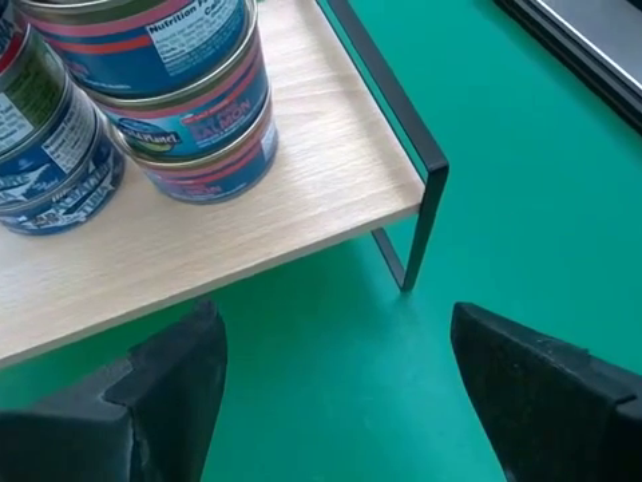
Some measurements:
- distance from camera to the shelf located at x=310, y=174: 24.8 centimeters.
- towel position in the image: Not in frame.
